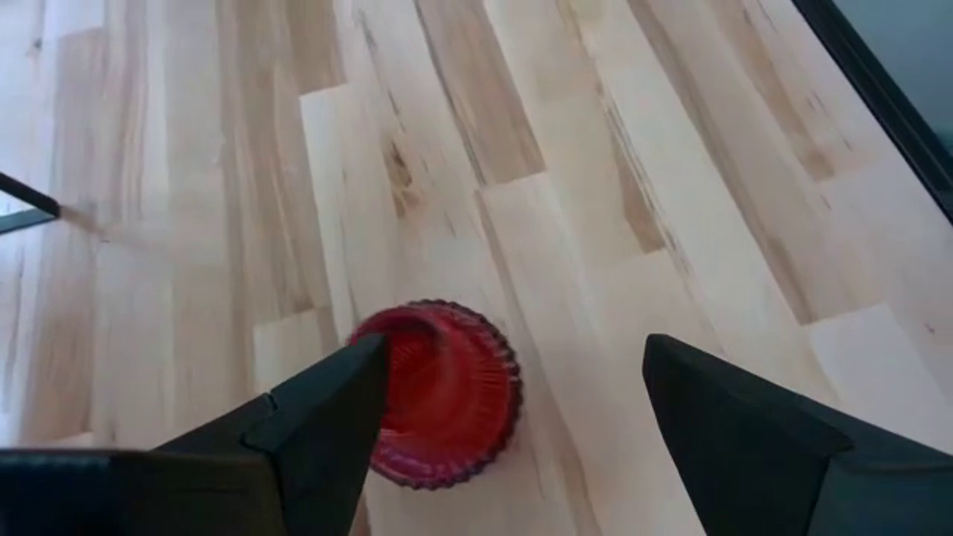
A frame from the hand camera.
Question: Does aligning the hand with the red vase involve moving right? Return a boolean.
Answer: false

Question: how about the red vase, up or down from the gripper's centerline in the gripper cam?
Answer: down

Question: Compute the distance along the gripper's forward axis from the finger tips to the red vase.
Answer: approximately 2.7 cm

